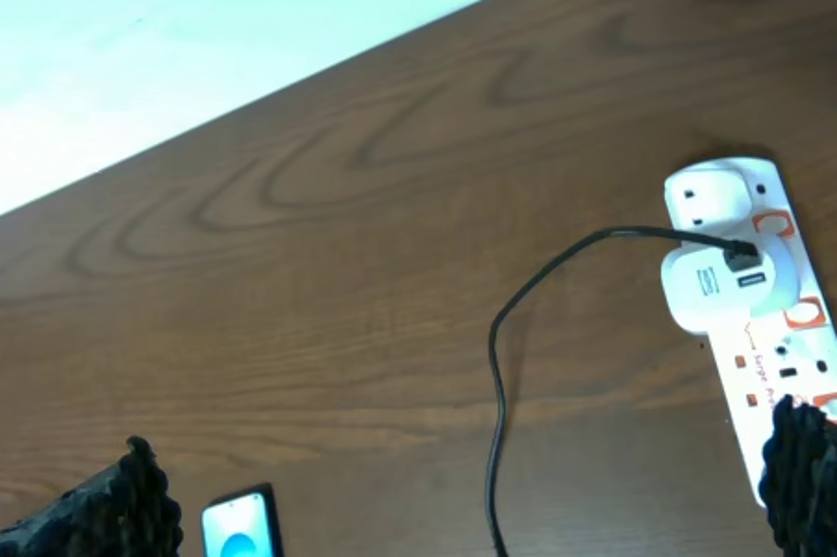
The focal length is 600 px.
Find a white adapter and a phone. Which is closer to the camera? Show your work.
White adapter: at (747, 302), depth ≈ 32.1 cm
Phone: at (241, 530), depth ≈ 49.2 cm
Compare the depths: 32.1 < 49.2
Closer to the camera: white adapter
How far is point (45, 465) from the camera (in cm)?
62.5
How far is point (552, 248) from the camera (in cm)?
43.6
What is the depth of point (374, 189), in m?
0.52
